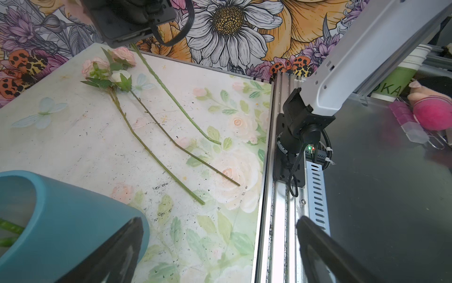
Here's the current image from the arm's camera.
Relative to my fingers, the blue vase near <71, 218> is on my left.
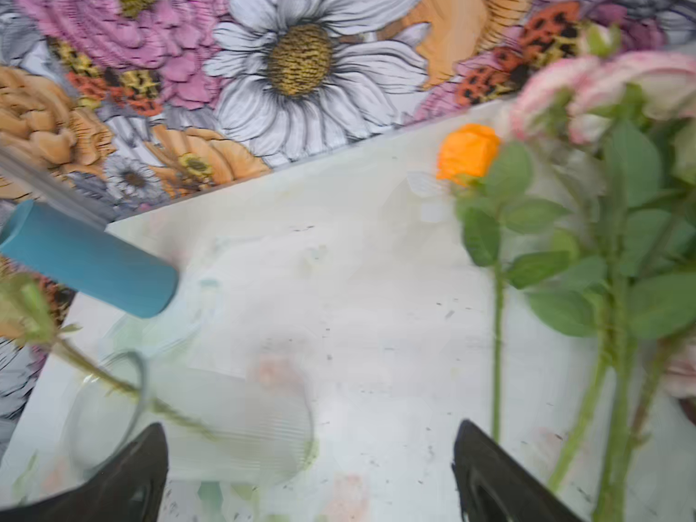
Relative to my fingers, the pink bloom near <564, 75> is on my right.
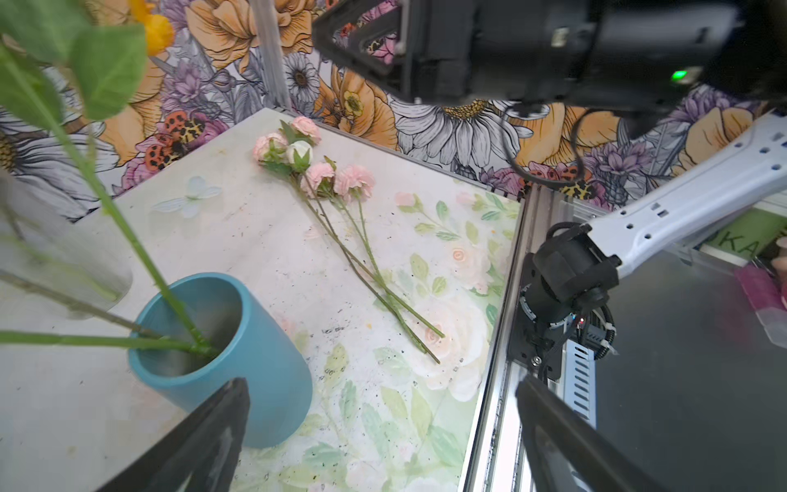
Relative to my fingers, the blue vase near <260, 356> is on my left.
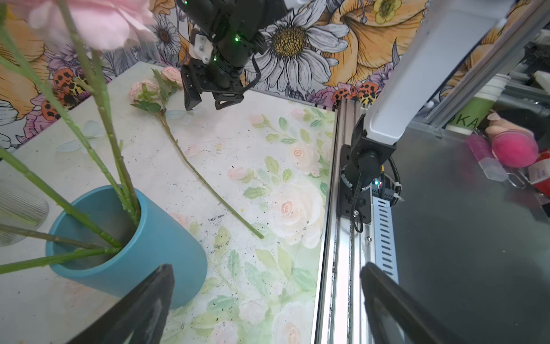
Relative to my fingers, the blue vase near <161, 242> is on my left.
